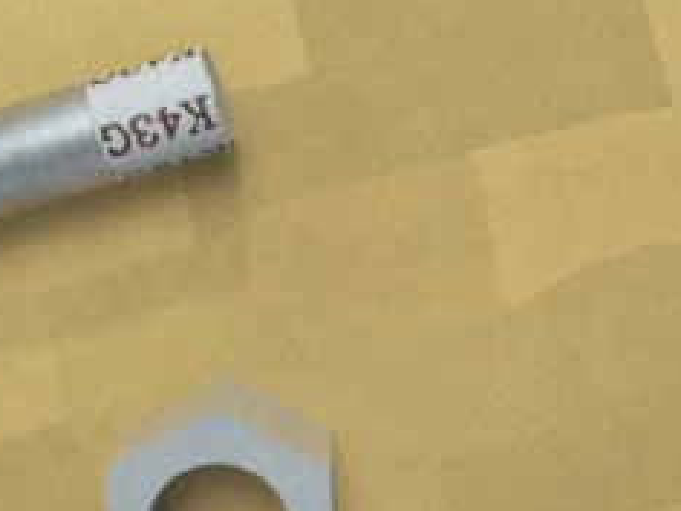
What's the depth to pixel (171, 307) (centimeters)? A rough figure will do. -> 20
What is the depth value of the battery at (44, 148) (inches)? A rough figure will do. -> 7
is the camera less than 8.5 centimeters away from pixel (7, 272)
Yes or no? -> no
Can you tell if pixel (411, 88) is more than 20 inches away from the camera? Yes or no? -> no
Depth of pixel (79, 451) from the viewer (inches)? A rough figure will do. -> 8
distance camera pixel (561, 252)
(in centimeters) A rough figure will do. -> 20
